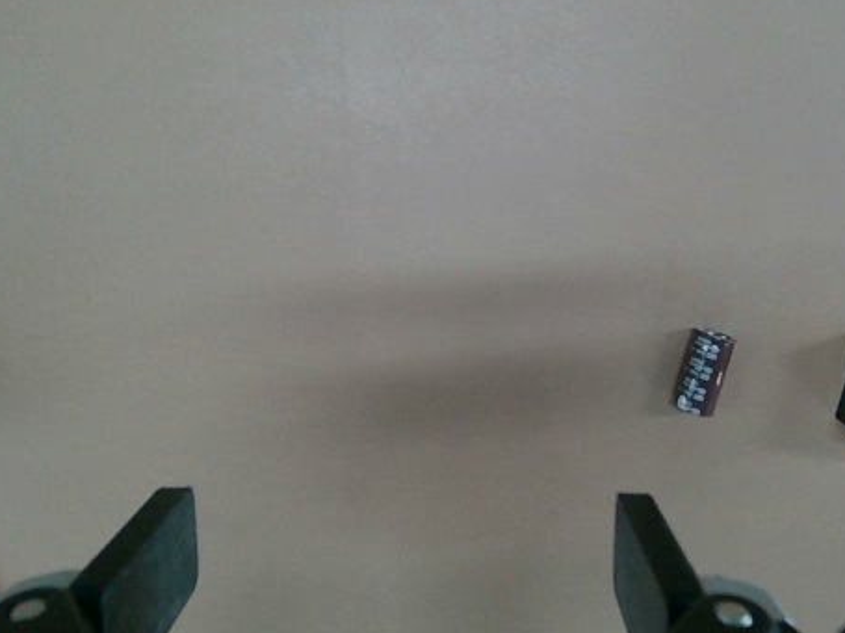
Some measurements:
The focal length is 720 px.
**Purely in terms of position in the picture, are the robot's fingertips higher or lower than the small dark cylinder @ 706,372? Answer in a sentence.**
The robot's fingertips are lower in the picture.

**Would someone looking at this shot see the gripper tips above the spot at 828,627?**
Yes.

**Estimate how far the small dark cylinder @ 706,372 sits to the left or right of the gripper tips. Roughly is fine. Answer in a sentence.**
To line the gripper up with the small dark cylinder @ 706,372, it needs to move 0.20 m right.

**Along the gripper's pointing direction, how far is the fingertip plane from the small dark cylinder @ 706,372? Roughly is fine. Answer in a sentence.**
The gripper's remaining advance to be level with the small dark cylinder @ 706,372 is 0.36 m.

